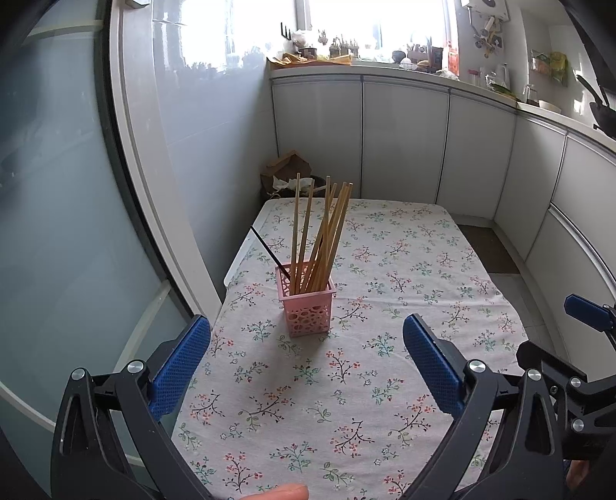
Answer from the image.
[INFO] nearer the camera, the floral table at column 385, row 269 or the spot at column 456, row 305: spot at column 456, row 305
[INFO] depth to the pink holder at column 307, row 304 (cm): 32.7
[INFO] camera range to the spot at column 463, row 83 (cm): 67.4
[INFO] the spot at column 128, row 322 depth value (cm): 22.2
